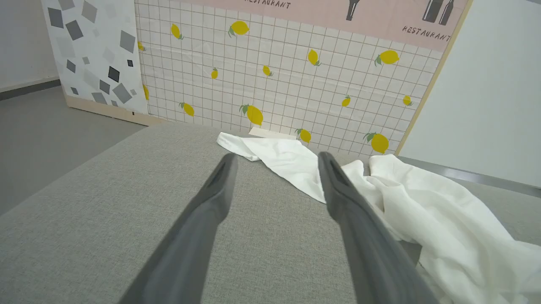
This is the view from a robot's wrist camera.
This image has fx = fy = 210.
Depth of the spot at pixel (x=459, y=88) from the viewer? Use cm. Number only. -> 94.7
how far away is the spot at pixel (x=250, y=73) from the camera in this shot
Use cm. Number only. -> 91.3
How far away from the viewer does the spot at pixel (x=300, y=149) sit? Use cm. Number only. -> 41.9
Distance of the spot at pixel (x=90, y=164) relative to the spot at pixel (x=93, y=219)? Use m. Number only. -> 0.124
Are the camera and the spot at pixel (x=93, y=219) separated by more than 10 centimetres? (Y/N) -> Y
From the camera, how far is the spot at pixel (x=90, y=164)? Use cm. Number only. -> 31.5
